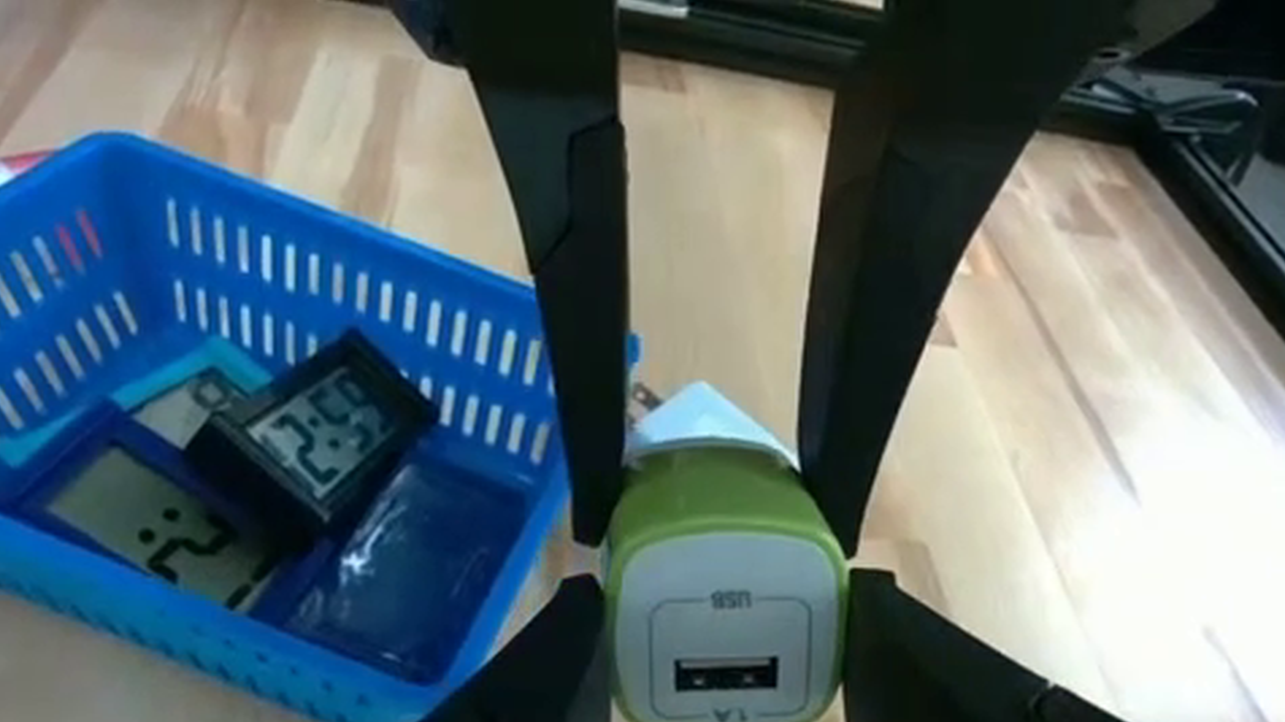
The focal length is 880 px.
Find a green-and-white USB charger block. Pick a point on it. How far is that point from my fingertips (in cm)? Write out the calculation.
Where the fingertips would meet: pixel (747, 623), depth ~ 10.9 cm
Green-and-white USB charger block: pixel (723, 547), depth ~ 10.0 cm
Ahead = object depth - fingertip depth = 10.0 - 10.9 = -0.9 cm
Right of the fingertips ~ -0.4 cm
Down from the fingertips ~ -1.0 cm
Straight-line distance = sqrt(ahead**2 + right**2 + down**2) = sqrt((-0.9)**2 + (-0.4)**2 + (-1.0)**2) = 1.4 cm
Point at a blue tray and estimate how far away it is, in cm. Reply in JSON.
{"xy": [133, 252], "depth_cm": 23.9}
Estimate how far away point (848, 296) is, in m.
0.11
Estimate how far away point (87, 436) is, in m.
0.19
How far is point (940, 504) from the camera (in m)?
0.29
